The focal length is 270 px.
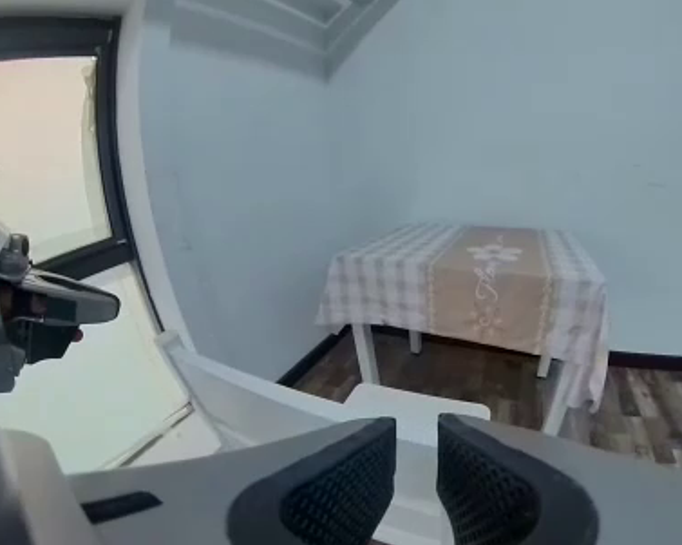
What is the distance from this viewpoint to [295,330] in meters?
1.464

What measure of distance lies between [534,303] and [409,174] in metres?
0.970

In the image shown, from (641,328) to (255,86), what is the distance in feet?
7.159

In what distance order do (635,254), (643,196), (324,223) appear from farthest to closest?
(324,223)
(635,254)
(643,196)

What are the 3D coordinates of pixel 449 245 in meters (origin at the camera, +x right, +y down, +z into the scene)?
(0.368, -0.097, 0.882)

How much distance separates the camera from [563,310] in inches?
20.47

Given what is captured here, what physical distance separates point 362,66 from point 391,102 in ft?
0.927

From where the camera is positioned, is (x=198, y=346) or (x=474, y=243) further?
(x=198, y=346)

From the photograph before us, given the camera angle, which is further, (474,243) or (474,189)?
(474,189)

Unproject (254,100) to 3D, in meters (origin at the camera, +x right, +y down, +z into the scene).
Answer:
(-0.408, -0.735, 1.116)

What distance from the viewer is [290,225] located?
4.507 feet

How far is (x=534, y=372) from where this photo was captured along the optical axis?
1141 millimetres

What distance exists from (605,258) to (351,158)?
1.419m

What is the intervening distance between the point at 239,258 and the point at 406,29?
1.343 meters

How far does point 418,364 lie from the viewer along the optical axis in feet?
4.706

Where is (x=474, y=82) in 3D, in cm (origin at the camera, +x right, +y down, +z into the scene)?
(55.4, -88.7, 100.0)

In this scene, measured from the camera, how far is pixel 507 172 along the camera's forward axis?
104.3 centimetres

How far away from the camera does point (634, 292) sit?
31.90 inches

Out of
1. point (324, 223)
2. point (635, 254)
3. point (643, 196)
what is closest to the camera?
point (643, 196)

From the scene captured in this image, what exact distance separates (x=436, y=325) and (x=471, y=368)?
0.770 meters

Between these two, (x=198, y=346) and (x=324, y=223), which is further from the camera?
(x=324, y=223)

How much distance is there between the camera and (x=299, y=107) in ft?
4.337

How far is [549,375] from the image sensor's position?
3.549 feet
